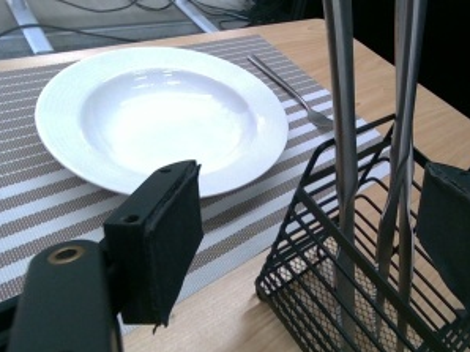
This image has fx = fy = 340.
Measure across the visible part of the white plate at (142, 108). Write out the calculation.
True span ≈ 20.6 cm
Edges: (35, 116), (287, 126)
Apparent span = √((287 − 35)² + (126 − 116)²) = 252 px
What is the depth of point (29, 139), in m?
0.290
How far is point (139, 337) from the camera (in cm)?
21.2
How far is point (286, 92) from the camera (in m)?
0.433
